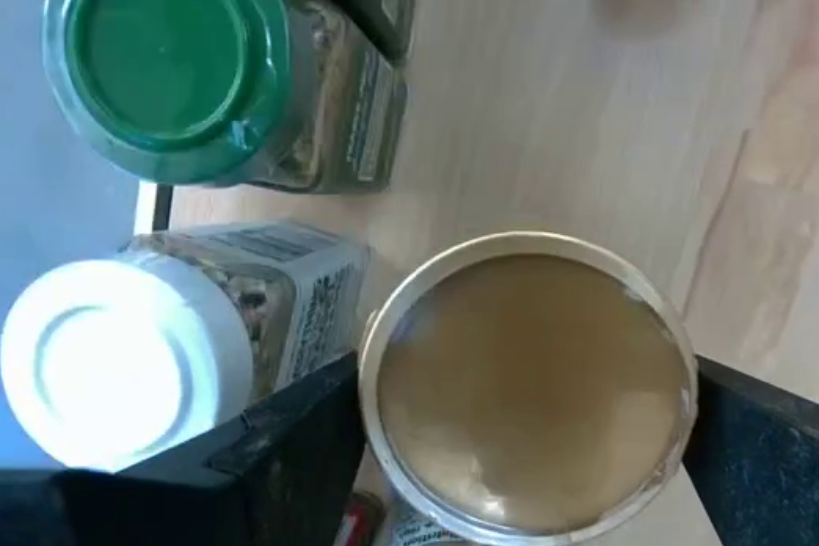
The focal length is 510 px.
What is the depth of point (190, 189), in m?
0.189
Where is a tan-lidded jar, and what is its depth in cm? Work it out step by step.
Pixel: (531, 363)
Endpoints: (361, 390), (695, 390)
Size in pixels = 695 - 361 = 334 px
True size ~ 5.7 cm
Distance from the camera = focal length * true size / size in pixels = 510 * 5.7 / 334 = 8.7 cm
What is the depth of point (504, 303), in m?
0.085
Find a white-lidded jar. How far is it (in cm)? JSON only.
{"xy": [137, 361], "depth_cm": 8.8}
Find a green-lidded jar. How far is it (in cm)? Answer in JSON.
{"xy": [226, 90], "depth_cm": 8.2}
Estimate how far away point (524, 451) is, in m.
0.088
